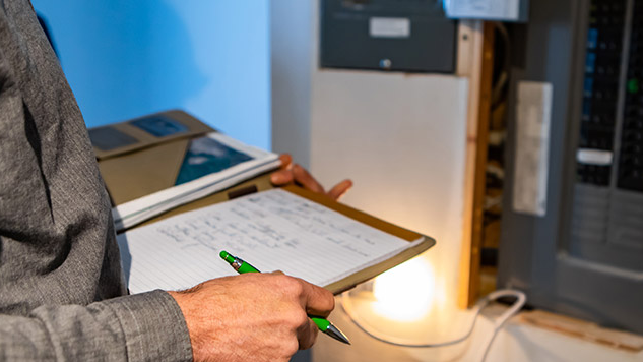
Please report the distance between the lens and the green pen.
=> 0.87 m
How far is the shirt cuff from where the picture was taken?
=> 0.77 m
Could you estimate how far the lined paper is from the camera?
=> 0.98 m
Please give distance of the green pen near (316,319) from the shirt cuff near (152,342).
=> 0.15 m
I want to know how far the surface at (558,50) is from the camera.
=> 1.26 m
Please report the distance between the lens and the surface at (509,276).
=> 1.37 m
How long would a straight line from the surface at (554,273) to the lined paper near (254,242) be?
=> 0.48 m
